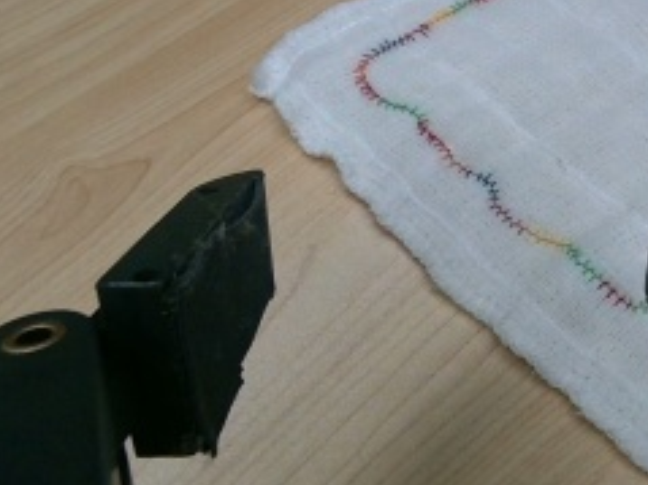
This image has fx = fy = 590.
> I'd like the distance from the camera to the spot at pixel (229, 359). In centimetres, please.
9.1 cm
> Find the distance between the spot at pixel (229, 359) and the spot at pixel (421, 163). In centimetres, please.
10.6 cm
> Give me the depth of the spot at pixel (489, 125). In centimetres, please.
18.1 cm
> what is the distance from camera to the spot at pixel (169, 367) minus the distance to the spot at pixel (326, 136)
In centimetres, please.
-11.2 cm
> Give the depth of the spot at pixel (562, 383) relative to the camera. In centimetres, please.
14.0 cm
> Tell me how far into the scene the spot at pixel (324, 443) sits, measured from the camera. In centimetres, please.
14.6 cm
